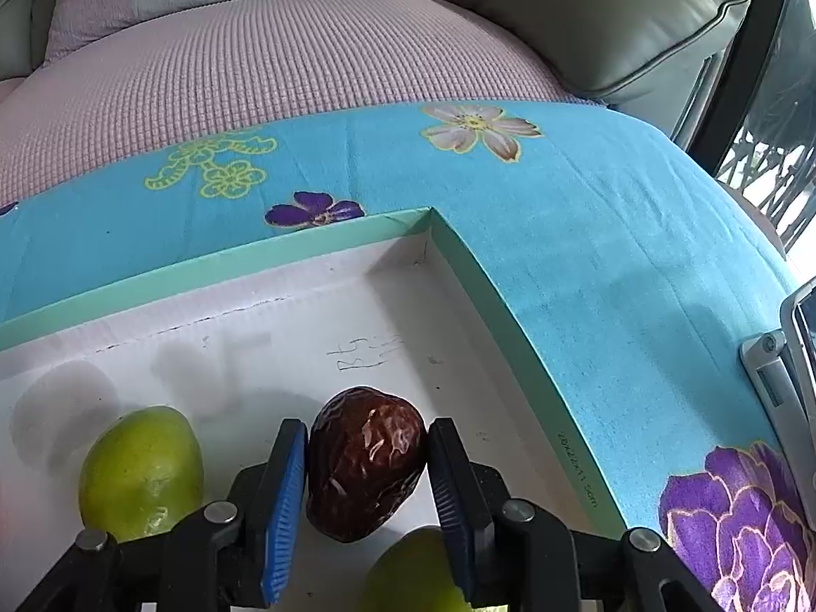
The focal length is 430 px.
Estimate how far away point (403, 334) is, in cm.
16.7
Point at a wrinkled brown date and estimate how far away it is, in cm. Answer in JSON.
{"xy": [366, 451], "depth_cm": 10.8}
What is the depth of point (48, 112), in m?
0.304
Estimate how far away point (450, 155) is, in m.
0.235
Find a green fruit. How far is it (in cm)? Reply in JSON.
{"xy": [144, 473], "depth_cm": 10.1}
